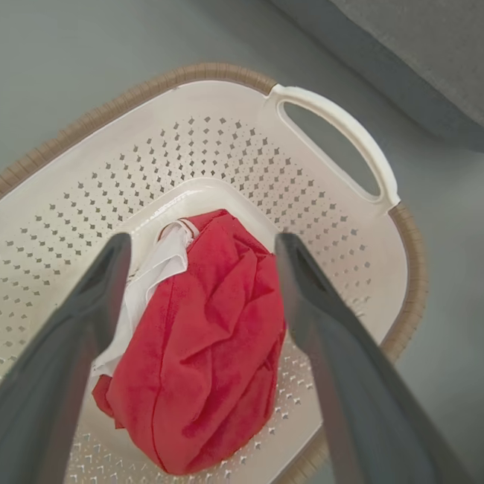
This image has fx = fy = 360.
**Question:** Quick one: is the garment at pixel (188, 393) under 4.7 centimetres wide? Yes or no?
**Answer:** No

**Question:** How long does the garment at pixel (188, 393) measure from end to end? (Unit: centimetres) Just the number.
**Answer:** 17.7

**Question:** What's the depth of the garment at pixel (188, 393) in this frame? (Unit: centimetres) Just the number.
**Answer:** 23.0

